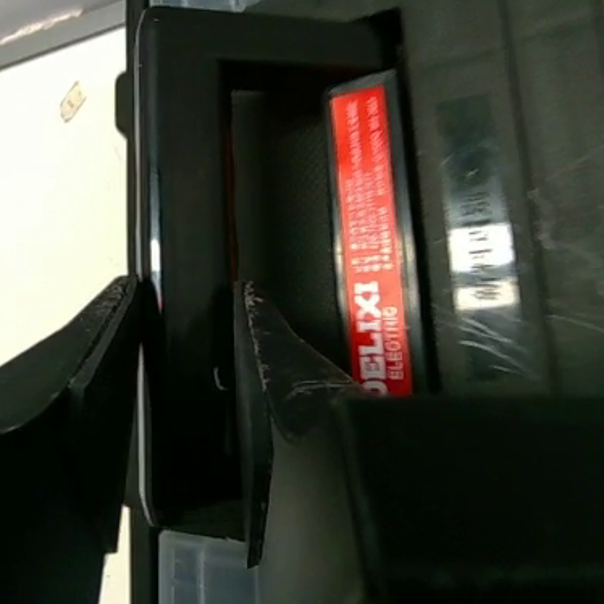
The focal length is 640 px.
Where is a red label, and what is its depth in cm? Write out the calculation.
Pixel: (372, 252)
Endpoints: (340, 244), (398, 240)
Apparent size = √((398 - 340)² + (244 - 240)²) = 58 px
Actual size ≈ 1.5 cm
Distance = focal length × actual size / apparent size = 640 × 1.5 / 58 = 16.6 cm
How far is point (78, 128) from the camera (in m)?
0.514
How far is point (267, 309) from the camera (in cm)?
12.1
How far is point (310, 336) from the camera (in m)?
0.169
